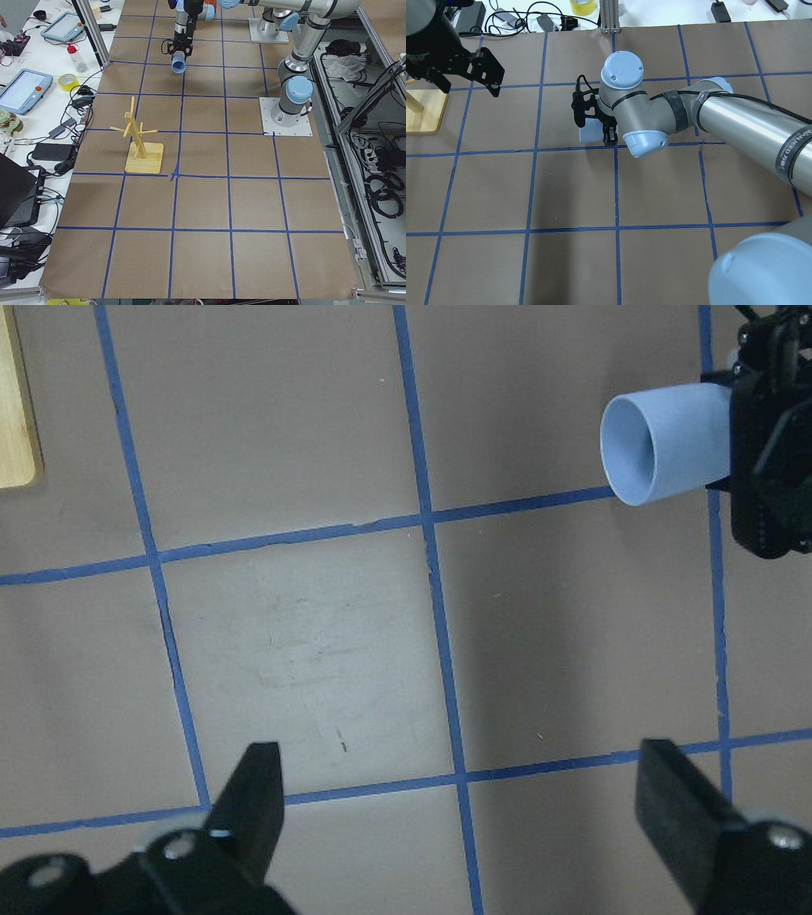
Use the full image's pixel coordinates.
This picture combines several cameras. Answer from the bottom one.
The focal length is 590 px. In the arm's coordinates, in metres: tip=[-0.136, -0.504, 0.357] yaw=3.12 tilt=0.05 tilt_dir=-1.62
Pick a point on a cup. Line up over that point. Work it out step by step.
Cup: at (660, 444)
Going straight down, the gripper lands at: (439, 587)
Error right in the picture ≈ 0.149 m
Error up in the picture ≈ 0.105 m
Picture right, in the arm's axes = (cos(yaw), sin(yaw)) = (cos(3.12), sin(3.12)) = (-1.000, 0.022)
Picture up, in the arm's axes = (-sin(yaw), cos(yaw)) = (-0.022, -1.000)
Move = error right × picture right + error up × picture up = 0.149 × (-1.000, 0.022) + 0.105 × (-0.022, -1.000) = (-0.151, -0.102) m
Goal = tip + move = (-0.136, -0.504) + (-0.151, -0.102) = (-0.287, -0.606) m
Length of the move = √((-0.151)² + (-0.102)²) = 0.182 m
Lined up to begin with (within 0.02 m)? 0.182 ≥ 0.02, so no
